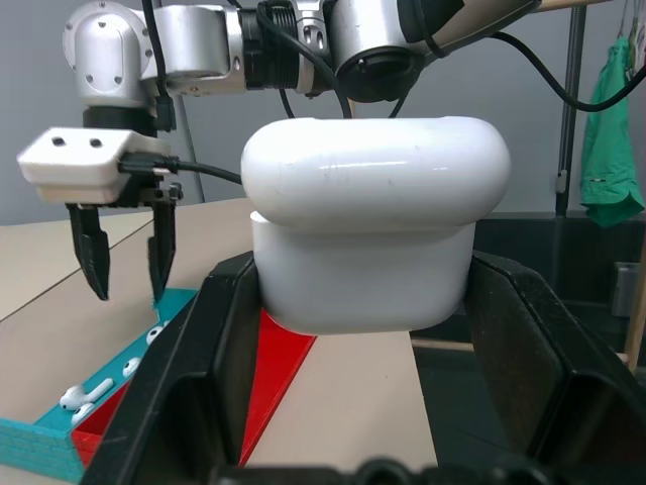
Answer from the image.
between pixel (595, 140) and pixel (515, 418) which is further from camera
Pixel (595, 140).
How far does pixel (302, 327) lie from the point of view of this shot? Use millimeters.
91 millimetres.
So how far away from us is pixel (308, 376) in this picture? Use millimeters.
246 millimetres.
